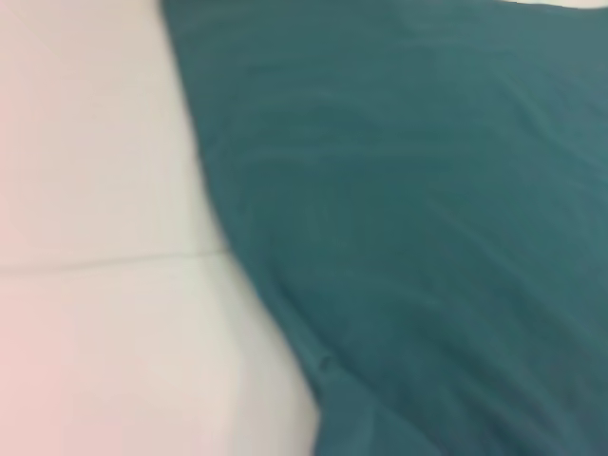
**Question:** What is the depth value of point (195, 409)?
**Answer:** 28.9 centimeters

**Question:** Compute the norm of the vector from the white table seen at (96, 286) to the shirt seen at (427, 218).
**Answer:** 22.1 centimeters

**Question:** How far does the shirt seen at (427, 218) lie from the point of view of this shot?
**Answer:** 40.3 centimeters

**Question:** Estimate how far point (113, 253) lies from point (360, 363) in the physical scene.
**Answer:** 15.7 centimeters

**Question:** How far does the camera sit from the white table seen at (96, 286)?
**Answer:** 32.5 centimeters

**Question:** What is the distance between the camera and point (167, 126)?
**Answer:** 42.4 centimeters

